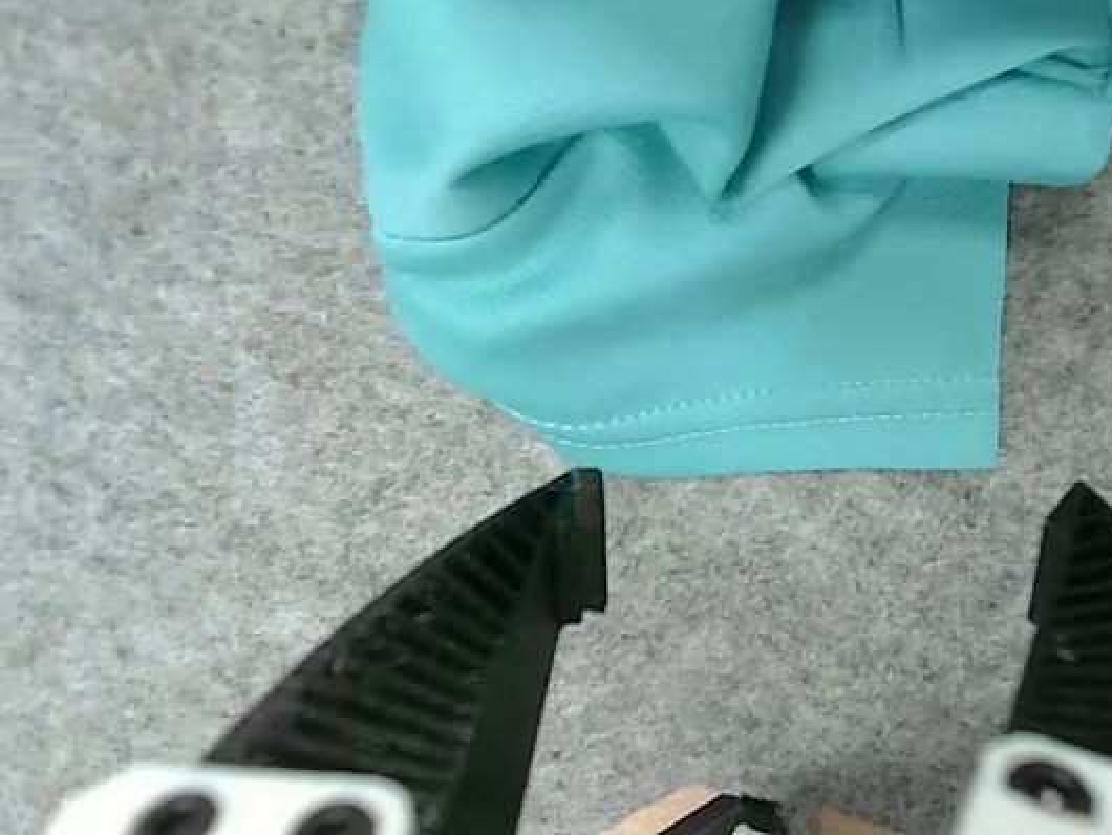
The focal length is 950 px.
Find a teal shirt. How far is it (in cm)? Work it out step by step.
Position in the image: (712, 187)
Edges: (364, 152), (1110, 152)
Apparent size = 1110 - 364 = 746 px
Real size ≈ 10.8 cm
Depth = focal length × real size / apparent size = 950 × 10.8 / 746 = 13.8 cm
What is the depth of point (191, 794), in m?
0.072
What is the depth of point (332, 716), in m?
0.083
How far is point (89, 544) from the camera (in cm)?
19.4
